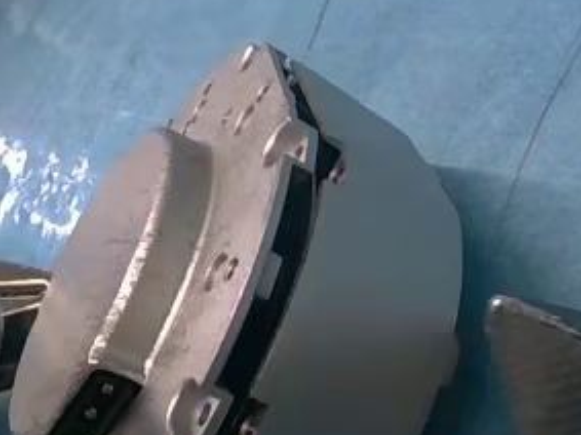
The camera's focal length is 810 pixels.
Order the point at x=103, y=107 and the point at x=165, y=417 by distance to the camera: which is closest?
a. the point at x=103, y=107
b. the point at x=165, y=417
b.
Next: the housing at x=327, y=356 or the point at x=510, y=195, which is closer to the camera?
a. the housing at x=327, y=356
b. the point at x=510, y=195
a.
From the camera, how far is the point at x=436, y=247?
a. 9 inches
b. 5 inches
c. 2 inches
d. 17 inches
b.
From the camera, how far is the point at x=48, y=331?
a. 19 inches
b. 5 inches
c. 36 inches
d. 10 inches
b.
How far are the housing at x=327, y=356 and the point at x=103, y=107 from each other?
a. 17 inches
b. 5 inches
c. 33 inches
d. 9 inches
d.
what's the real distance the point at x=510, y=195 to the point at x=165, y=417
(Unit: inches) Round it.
3 inches
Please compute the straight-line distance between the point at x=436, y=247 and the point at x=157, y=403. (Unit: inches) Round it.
2 inches
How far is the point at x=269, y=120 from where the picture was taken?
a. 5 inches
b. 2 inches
a.
